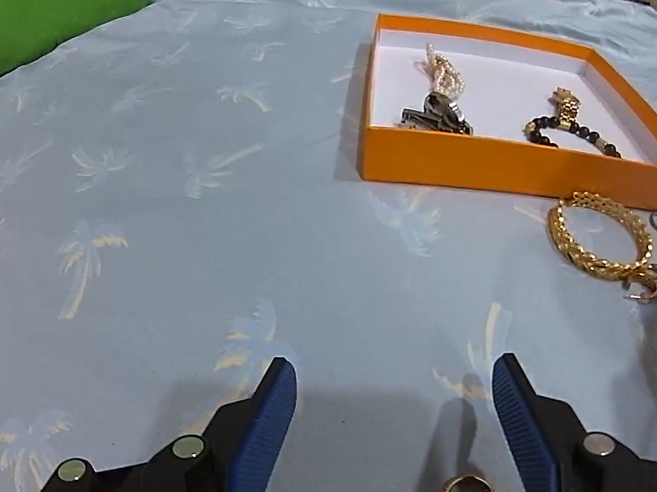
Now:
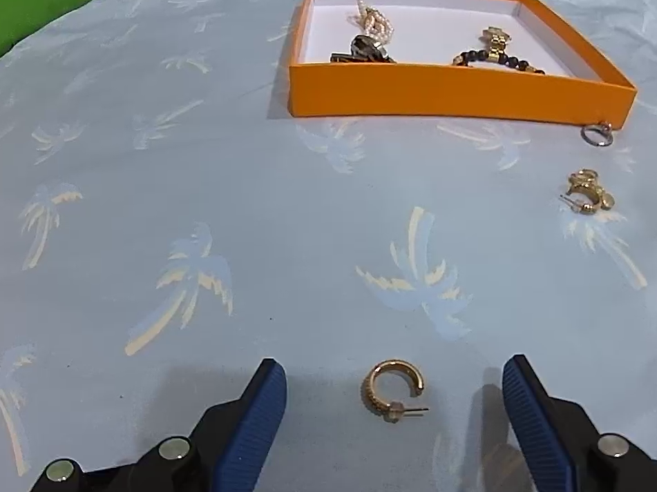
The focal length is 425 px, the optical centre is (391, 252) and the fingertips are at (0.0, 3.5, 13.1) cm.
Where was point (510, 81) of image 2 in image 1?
[589, 164]
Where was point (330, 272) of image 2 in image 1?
[406, 373]
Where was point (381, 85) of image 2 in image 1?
[460, 158]
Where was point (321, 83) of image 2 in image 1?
[398, 148]
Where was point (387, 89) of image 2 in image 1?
[466, 162]
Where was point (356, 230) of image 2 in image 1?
[432, 325]
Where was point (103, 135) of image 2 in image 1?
[152, 171]
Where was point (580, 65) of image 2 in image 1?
[649, 141]
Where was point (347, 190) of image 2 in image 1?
[419, 274]
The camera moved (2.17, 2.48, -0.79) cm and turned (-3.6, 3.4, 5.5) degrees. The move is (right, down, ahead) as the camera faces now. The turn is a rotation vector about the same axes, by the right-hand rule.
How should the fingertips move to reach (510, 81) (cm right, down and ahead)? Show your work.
Match in image 1: (589, 164)
Lens distortion: too large to triangulate
Depth ≈ 21.1 cm
Right of the camera ≈ 6.5 cm
Down from the camera ≈ -9.3 cm
Offset = (right, down, depth) − fingertips = (6.5, -9.3, 21.1) − (0.0, 3.5, 13.1) = (6.5, -12.8, 8.0) cm
If I closed now, would that point be between the fingertips? no
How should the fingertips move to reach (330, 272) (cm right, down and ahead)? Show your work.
Match in image 1: (406, 373)
Lens distortion: small
With the camera's turn undone = (406, 373) rotated by (3.6, -3.4, -5.5) degrees = (391, 344)
Parallax in y = 344 − 272 = 72 px
Pixels from centre = 344 − 252 = 92 px
Depth = (focal length × move down − pixels from centre × move ahead) ÷ parallax = (425 × 2.48 − 92 × (-0.79)) ÷ 72 = (1054 − (-72.68)) ÷ 72 = 1126.68 ÷ 72 = 15.6 cm
Right of the camera = (x − centre x) × depth ÷ focal length = (330 − 391) × 15.6 ÷ 425 = -2.2 cm
Down from the camera = (y − centre y) × depth ÷ focal length = (272 − 252) × 15.6 ÷ 425 = 0.7 cm
Offset = (right, down, depth) − fingertips = (-2.2, 0.7, 15.6) − (0.0, 3.5, 13.1) = (-2.2, -2.8, 2.5) cm
If I closed now, would that point be between the fingertips? no
